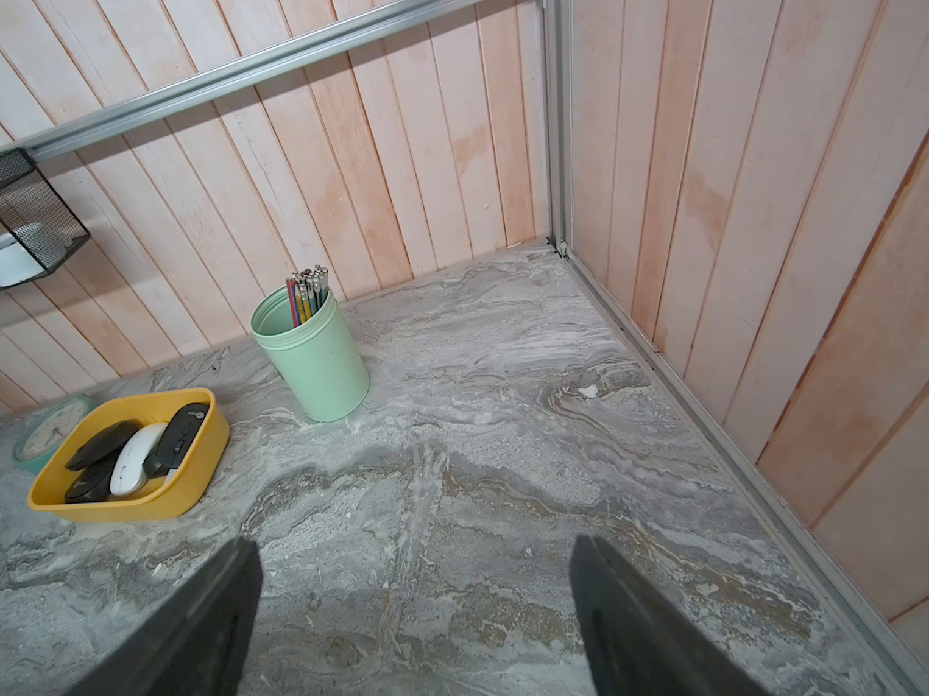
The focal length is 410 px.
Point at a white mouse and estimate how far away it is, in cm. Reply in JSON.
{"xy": [127, 478], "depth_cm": 56.8}
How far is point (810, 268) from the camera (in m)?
0.327
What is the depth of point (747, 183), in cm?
36.5
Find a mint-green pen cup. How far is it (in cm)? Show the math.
Position in the image: (314, 354)
Edges: (278, 290), (350, 411)
Size in the image = sqrt((350 - 278)^2 + (411 - 290)^2) = 141 px
Actual size ≈ 18.6 cm
Depth = focal length * actual size / size in the image = 410 * 18.6 / 141 = 54.1 cm
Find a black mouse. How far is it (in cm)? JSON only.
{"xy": [107, 443], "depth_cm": 60.5}
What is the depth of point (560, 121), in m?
0.645
